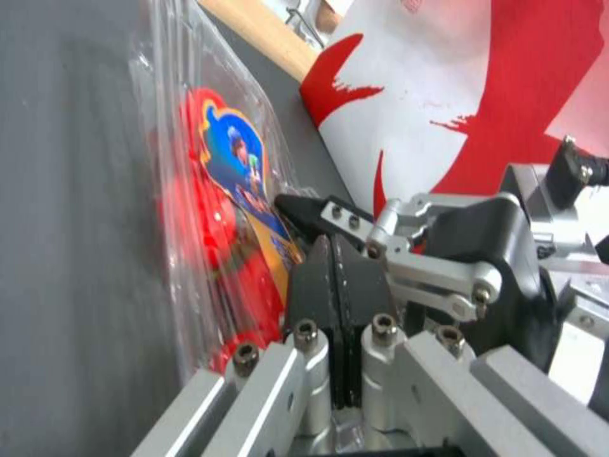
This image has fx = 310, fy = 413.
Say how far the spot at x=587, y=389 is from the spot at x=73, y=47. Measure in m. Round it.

Approximately 0.24 m

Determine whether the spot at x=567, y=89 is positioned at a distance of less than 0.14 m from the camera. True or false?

False

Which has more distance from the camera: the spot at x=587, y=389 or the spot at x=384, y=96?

The spot at x=384, y=96

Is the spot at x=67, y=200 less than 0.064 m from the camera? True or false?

False

